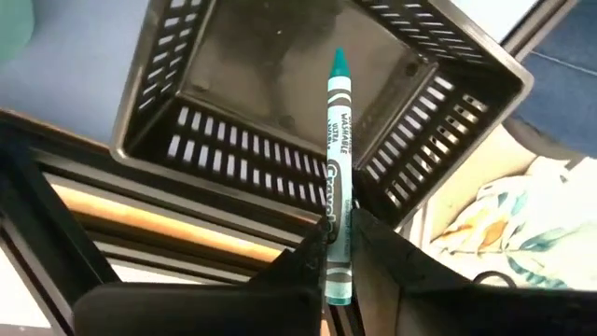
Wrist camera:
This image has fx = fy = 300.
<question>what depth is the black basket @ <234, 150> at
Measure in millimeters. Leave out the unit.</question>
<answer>164</answer>
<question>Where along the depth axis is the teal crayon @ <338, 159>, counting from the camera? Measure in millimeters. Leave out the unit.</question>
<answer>103</answer>
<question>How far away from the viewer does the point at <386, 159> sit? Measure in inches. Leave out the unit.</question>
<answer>7.7</answer>
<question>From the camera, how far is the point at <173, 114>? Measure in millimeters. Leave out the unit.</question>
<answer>155</answer>
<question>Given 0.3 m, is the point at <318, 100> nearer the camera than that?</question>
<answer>Yes.</answer>
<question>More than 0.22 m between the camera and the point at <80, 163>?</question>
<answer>No.</answer>
